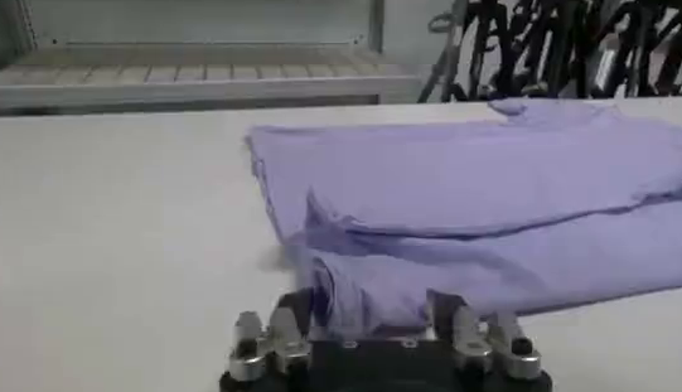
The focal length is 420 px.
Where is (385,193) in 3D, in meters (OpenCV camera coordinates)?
(0.037, -0.002, 0.348)

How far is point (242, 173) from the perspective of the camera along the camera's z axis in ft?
1.224

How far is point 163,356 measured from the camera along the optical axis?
0.651ft

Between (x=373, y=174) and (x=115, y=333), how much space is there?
0.239 m

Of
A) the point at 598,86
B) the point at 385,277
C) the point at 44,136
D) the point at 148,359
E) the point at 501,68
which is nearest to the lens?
the point at 148,359

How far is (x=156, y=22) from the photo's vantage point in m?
1.100

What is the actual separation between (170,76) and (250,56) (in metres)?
0.262

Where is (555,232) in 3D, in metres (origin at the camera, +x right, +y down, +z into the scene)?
(0.159, 0.027, 0.305)

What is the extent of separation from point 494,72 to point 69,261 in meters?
1.117

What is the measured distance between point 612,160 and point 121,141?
503mm

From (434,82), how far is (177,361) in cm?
125.2

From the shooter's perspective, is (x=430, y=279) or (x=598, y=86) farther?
(x=598, y=86)

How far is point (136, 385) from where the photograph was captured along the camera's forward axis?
18.4cm

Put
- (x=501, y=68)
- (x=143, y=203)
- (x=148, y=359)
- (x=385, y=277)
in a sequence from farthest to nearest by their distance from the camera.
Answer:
(x=501, y=68) > (x=143, y=203) > (x=385, y=277) > (x=148, y=359)

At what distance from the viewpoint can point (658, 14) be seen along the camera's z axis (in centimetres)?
122.7

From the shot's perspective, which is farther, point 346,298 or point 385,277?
point 385,277

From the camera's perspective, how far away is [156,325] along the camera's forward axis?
0.214 m

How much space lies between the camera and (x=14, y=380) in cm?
18.4

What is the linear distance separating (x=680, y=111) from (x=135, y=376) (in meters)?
0.774

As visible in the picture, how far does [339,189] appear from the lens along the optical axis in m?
0.348

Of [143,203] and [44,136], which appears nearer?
[143,203]

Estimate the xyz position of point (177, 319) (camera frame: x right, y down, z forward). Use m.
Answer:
(-0.086, 0.065, 0.218)

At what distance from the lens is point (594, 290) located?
0.246m
